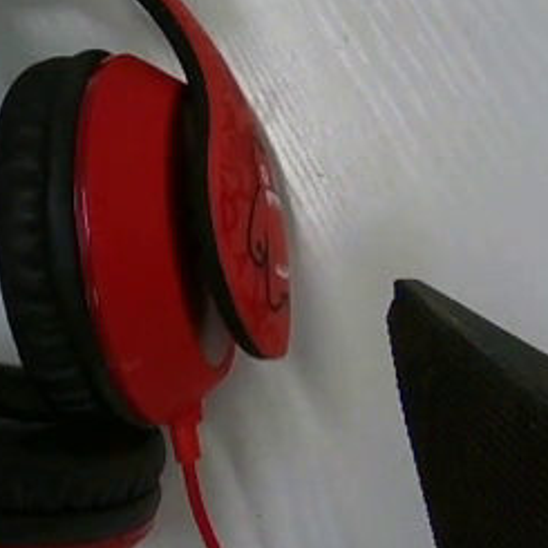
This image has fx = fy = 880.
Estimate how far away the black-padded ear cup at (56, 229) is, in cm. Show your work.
Physical span ≈ 7.4 cm
Endpoints: (42, 62), (72, 414)
Apparent span = √((72 - 42)² + (414 - 62)²) = 353 px
Depth = focal length × physical span / apparent span = 880 × 7.4 / 353 = 18.4 cm
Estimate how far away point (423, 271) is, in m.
0.239
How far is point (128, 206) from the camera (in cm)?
17.6
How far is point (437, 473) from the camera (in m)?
0.124
